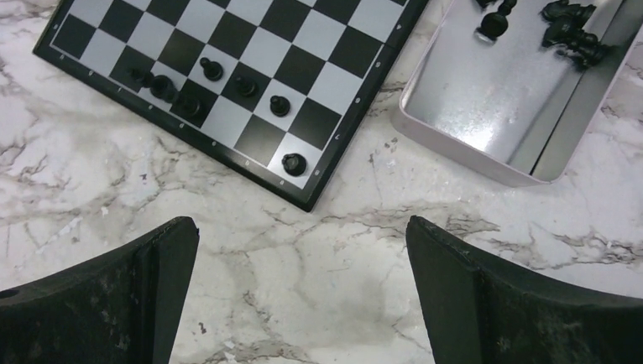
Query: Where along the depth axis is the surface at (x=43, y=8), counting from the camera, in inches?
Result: 12.8
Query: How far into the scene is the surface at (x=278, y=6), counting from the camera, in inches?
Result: 11.3
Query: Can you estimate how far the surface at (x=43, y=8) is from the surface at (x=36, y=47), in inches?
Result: 1.9
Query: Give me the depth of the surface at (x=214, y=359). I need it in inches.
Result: 11.6
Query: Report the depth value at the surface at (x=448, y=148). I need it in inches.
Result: 10.3
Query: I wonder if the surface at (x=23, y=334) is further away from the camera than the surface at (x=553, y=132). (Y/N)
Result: N
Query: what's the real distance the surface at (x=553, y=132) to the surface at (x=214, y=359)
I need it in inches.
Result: 12.6
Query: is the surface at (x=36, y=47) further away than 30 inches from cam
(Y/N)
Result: N
